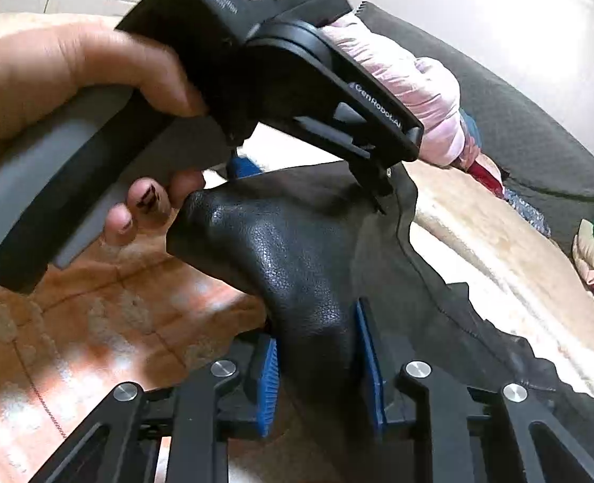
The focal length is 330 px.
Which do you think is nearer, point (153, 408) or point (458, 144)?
point (153, 408)

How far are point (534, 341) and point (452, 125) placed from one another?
841 mm

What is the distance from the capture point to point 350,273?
125 mm

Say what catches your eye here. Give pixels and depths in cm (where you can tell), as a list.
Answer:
- black leather jacket [301, 270]
- dark grey cloth [524, 132]: 151.8 cm

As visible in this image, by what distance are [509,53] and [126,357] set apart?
7.917 ft

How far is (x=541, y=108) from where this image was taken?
152.6 cm

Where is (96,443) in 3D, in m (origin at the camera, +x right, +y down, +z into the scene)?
(-0.046, 0.045, 0.052)

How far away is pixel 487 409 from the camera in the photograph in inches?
2.40

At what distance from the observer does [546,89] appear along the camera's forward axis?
1.471 meters

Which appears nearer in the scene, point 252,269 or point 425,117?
point 252,269

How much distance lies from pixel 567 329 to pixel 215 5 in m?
0.794

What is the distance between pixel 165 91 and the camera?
0.100 m

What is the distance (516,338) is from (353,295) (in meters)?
0.319

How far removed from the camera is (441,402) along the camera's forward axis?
0.199ft

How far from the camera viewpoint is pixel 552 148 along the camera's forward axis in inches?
56.78

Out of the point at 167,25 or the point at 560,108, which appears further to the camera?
the point at 560,108

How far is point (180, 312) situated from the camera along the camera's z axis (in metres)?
0.181

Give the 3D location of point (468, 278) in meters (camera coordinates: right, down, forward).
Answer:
(0.254, 0.057, 0.434)
